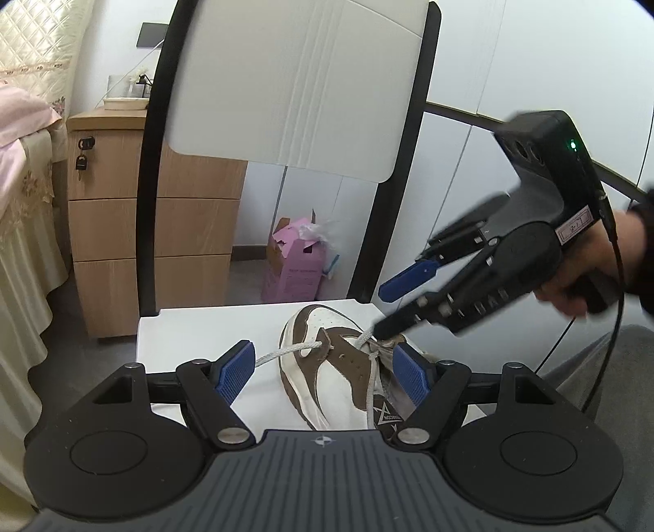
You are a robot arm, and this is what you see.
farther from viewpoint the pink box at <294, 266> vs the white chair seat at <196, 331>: The pink box.
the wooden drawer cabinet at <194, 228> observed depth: 25.8 inches.
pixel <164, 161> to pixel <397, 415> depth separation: 12.3 inches.
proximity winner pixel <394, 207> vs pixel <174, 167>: Pixel <394, 207>.
